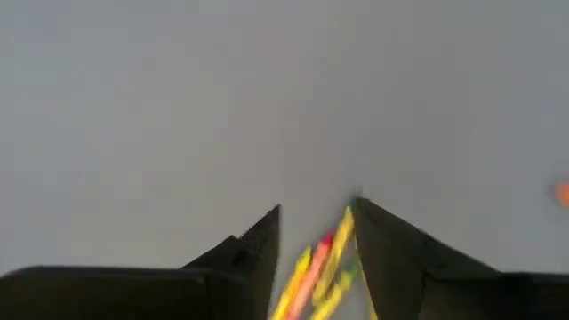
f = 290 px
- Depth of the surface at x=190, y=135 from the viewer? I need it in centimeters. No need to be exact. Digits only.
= 21
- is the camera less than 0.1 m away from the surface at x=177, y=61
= no
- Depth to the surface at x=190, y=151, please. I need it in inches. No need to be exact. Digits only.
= 8
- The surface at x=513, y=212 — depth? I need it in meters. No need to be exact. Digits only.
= 0.18
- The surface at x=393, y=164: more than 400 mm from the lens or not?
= no
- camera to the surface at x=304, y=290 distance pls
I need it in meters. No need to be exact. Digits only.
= 0.22
